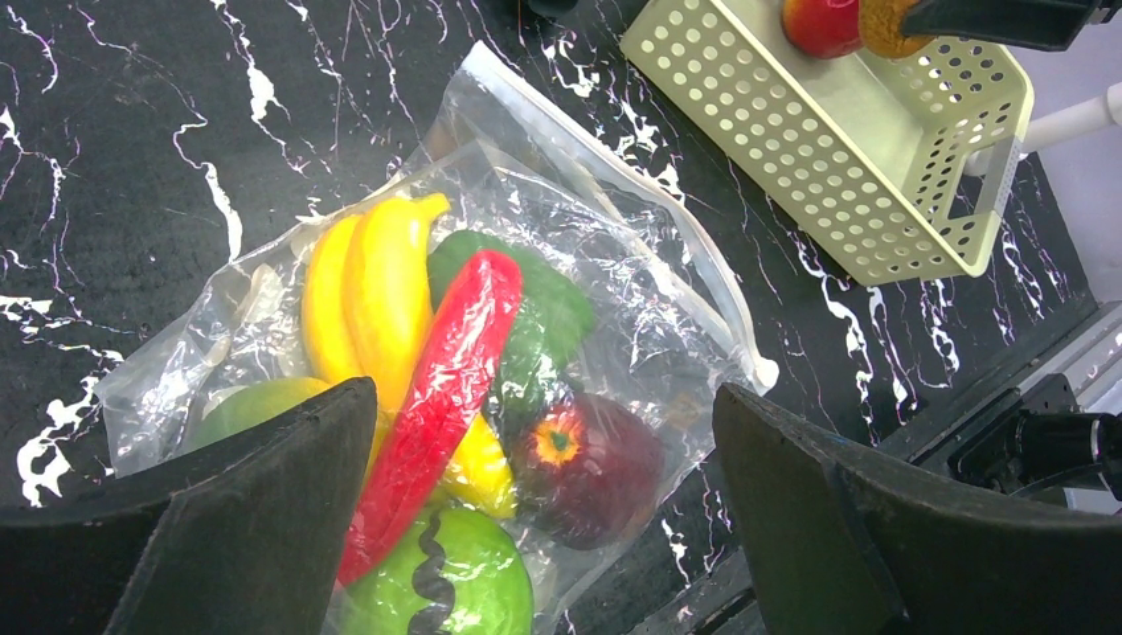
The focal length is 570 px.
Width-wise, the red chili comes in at 2.6 cm.
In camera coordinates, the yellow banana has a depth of 23.2 cm.
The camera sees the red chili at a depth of 22.1 cm.
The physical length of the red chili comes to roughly 13.2 cm.
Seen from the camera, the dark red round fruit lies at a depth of 24.8 cm.
